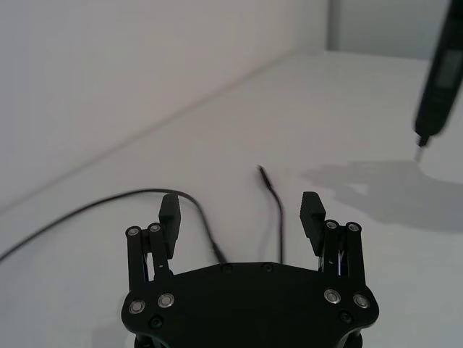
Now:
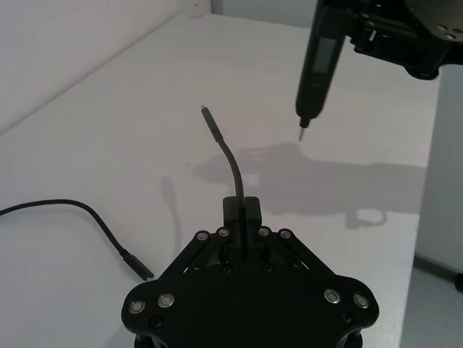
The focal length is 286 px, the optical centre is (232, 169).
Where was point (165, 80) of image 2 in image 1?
[278, 102]
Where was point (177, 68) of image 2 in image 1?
[291, 93]
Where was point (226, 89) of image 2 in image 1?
[337, 111]
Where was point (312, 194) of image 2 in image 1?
[430, 212]
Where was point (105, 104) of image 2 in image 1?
[226, 118]
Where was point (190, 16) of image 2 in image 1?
[306, 52]
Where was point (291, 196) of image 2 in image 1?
[402, 210]
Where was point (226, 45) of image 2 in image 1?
[340, 75]
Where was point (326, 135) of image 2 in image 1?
[452, 158]
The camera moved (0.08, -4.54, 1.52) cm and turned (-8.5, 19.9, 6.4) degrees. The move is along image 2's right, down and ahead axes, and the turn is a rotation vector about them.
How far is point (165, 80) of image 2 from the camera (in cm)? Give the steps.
Same point in image 1: (278, 102)
Lens distortion: small
Without the rotation = (278, 102) rotated by (8.5, -19.9, -6.4) degrees = (167, 55)
Shift in y = 55 - 80 = -25 px
Pixels from centre = 55 - 169 = -114 px
Depth = (focal length · move down - pixels from centre · move ahead) / shift = (286 · (-4.54) - (-114) · 1.52) / (-25) = (-1298.44 - (-173.28)) / (-25) = -1125.16 / (-25) = 45.0 cm
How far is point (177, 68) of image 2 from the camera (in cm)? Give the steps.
Same point in image 1: (291, 93)
Lens distortion: small
Without the rotation = (291, 93) rotated by (8.5, -19.9, -6.4) degrees = (179, 45)
Shift in y = 45 - 68 = -23 px
Pixels from centre = 45 - 169 = -124 px
Depth = (focal length · move down - pixels from centre · move ahead) / shift = (286 · (-4.54) - (-124) · 1.52) / (-23) = (-1298.44 - (-188.48)) / (-23) = -1109.96 / (-23) = 48.3 cm
